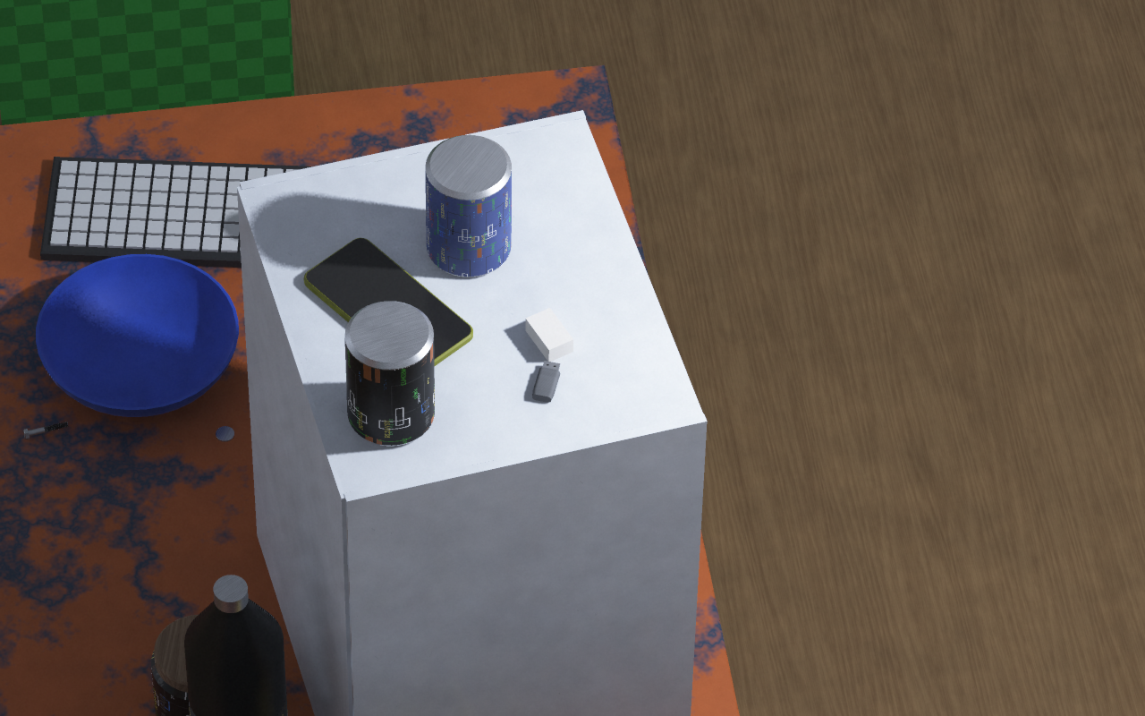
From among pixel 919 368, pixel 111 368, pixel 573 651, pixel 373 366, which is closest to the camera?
pixel 373 366

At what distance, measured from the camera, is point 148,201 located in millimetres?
5017

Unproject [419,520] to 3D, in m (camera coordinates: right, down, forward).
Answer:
(-0.129, 0.137, 4.207)

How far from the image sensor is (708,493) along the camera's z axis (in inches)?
227.39

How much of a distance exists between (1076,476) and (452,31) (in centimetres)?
101.7

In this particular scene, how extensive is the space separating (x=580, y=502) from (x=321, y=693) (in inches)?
16.64

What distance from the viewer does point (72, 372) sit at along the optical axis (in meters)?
4.876

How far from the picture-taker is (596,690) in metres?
4.475

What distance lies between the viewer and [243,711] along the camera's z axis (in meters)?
4.409

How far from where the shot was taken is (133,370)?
4.890 metres

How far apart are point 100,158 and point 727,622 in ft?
3.360

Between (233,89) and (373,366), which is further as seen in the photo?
(233,89)

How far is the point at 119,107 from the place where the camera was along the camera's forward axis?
5919 millimetres

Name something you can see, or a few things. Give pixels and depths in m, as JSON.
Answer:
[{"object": "bottle", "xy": [235, 656], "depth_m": 4.364}, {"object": "coin", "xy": [224, 433], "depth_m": 4.844}]

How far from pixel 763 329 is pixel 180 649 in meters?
1.521

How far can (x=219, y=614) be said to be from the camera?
14.269ft

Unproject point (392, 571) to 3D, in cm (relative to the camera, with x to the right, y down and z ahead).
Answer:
(-15.4, 18.2, 425.0)

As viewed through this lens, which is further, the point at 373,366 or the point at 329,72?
the point at 329,72
